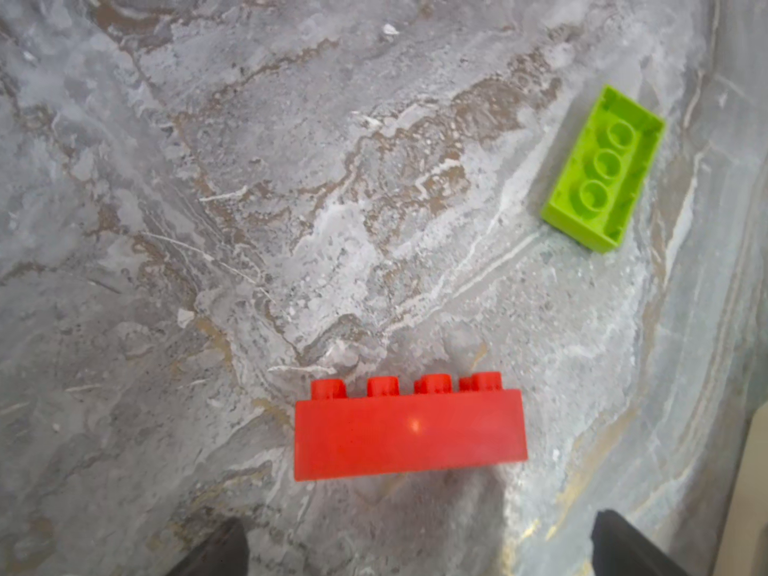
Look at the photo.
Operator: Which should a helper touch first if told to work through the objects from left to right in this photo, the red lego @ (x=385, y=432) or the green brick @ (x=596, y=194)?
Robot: the red lego
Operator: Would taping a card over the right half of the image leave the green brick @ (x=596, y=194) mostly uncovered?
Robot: no
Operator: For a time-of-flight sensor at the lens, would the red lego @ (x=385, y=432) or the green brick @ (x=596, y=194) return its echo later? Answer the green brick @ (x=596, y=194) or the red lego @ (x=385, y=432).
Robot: the green brick
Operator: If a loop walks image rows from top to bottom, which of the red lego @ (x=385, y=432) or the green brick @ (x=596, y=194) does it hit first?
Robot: the green brick
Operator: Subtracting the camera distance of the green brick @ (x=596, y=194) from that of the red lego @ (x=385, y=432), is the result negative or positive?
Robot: negative
